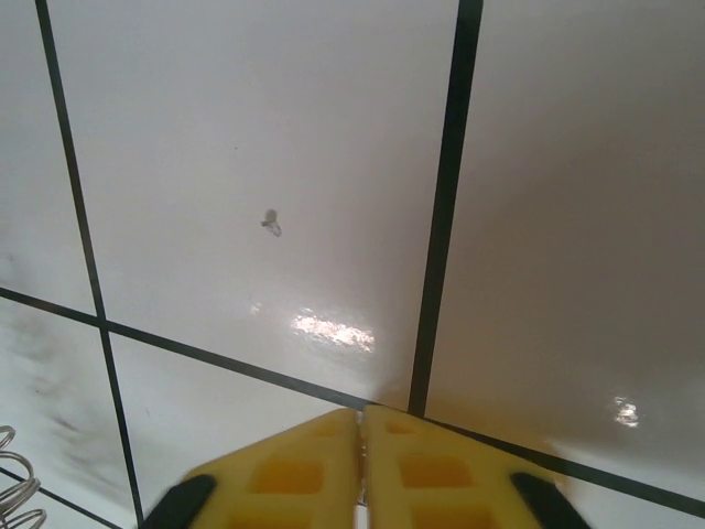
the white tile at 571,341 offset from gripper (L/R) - right: 4.0 cm
